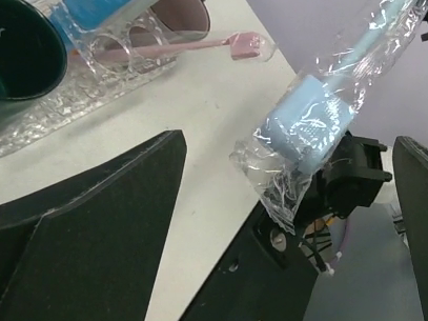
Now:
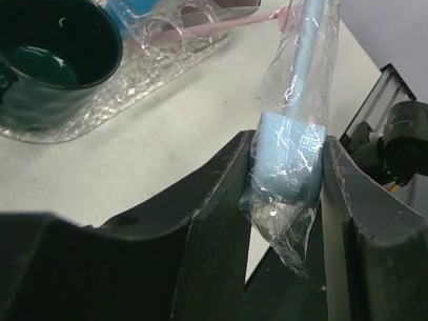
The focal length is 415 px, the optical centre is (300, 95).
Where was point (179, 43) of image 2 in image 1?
[125, 63]
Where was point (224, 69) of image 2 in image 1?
[167, 94]
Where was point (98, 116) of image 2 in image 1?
[28, 134]
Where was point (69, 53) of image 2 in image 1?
[2, 65]
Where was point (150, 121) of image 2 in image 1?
[86, 143]
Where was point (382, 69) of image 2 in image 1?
hidden
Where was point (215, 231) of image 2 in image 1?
on the gripper
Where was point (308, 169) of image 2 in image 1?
moved
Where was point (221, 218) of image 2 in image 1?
on the gripper
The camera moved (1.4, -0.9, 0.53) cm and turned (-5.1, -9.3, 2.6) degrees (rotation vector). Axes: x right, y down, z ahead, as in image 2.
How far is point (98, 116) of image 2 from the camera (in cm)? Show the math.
In image 1: (28, 134)
Lens distortion: too large to triangulate
Depth ≈ 37.0 cm
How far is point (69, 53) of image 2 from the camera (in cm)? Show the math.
In image 1: (2, 65)
Lens distortion: too large to triangulate
Depth ≈ 35.0 cm
